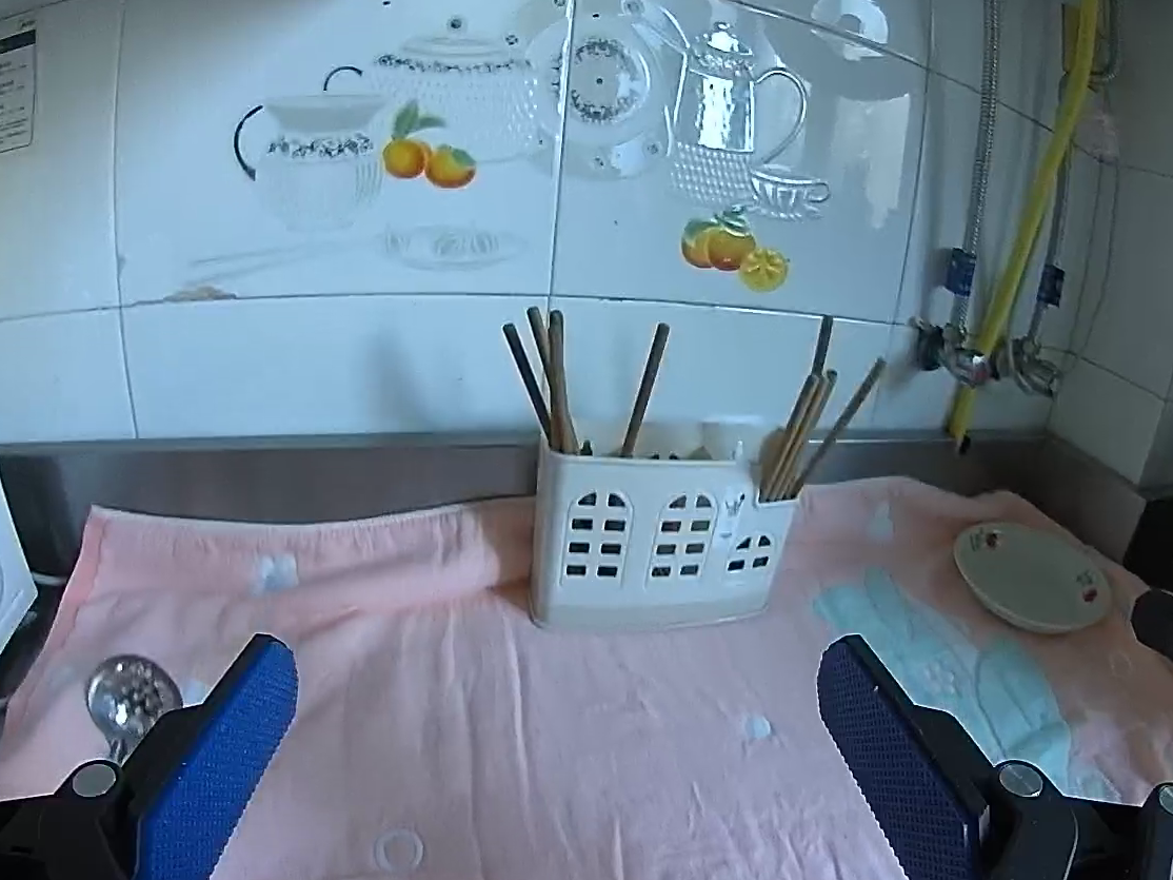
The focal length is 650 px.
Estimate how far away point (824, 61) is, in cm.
42.6
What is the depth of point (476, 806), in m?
0.321
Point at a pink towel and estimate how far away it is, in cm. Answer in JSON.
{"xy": [658, 867], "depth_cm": 29.1}
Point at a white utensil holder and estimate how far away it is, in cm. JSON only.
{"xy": [635, 540], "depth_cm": 44.3}
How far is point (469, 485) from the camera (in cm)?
49.3
